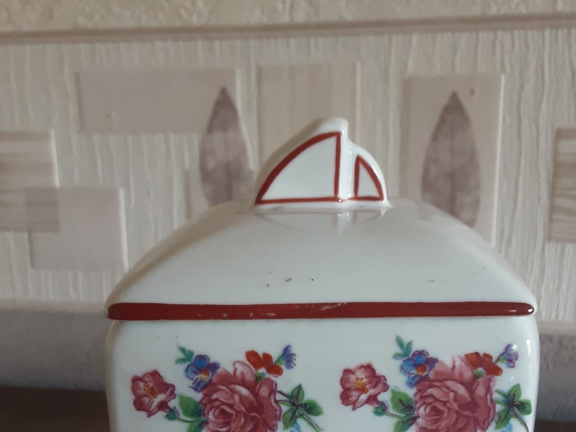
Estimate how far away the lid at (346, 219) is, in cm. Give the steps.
Opposite edges: (106, 302), (532, 297)
Actual span ≈ 13.9 cm
Span in pixels = √((532 - 106)² + (302 - 297)²) = 426 px
Focal length ≈ 700 px
Distance from the camera = focal length × actual span / span in pixels = 700 × 13.9 / 426 = 22.8 cm
